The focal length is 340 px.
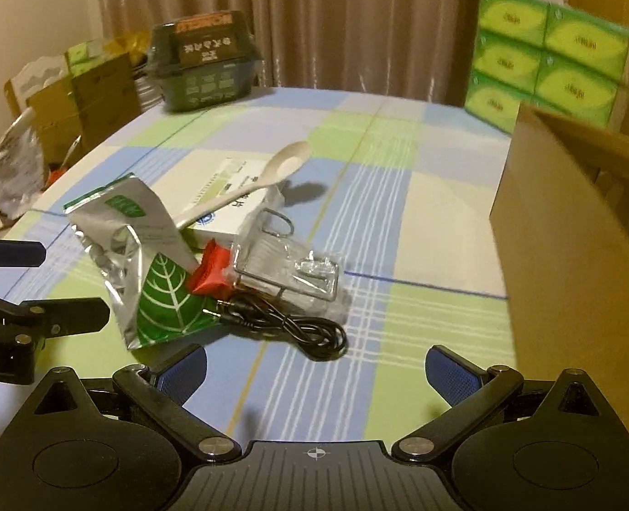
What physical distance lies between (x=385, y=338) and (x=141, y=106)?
1454 millimetres

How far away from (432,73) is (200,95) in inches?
42.05

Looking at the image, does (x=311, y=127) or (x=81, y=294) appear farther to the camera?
(x=311, y=127)

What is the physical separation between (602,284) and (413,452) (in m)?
0.128

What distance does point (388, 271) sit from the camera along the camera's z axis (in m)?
0.266

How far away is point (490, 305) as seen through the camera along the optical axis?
23.8cm

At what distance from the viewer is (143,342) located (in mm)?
199

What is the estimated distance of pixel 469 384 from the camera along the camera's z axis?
9.4 cm

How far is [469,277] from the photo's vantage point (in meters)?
0.259

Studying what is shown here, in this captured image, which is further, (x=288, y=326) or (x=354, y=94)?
(x=354, y=94)

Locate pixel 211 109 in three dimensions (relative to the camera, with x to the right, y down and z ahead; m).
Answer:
(-0.182, -0.258, 0.546)

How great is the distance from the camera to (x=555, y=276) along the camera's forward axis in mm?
162

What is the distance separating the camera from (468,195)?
1.127 ft

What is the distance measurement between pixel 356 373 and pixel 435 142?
0.358 metres

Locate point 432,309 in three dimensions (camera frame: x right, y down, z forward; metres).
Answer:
(0.086, 0.039, 0.238)

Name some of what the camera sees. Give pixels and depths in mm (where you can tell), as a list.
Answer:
- brown cardboard box [582, 242]: 134 mm
- coiled black cable [290, 325]

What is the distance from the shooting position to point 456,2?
3.136 feet

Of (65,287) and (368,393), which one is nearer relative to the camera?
(368,393)
